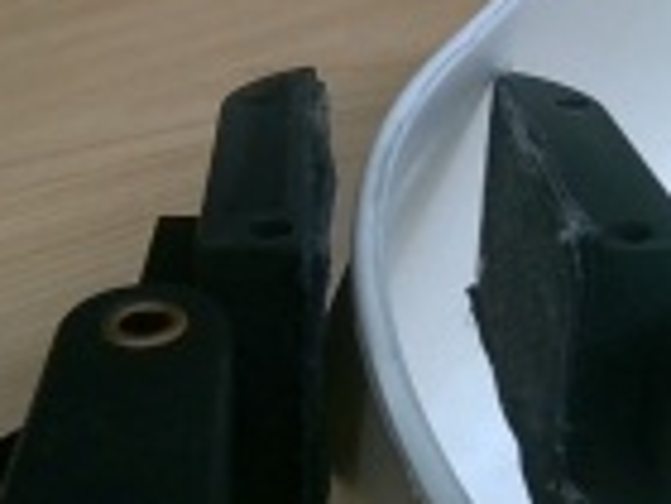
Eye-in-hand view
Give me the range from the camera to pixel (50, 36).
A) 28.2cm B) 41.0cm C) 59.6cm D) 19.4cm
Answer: A) 28.2cm
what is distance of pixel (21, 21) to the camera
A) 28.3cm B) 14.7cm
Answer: A) 28.3cm
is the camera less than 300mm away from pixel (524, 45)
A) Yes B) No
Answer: A) Yes
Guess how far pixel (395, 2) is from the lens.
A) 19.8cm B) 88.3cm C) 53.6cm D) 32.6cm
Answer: D) 32.6cm
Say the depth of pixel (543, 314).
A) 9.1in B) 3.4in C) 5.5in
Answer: B) 3.4in
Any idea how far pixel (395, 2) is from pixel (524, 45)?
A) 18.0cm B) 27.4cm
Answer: A) 18.0cm
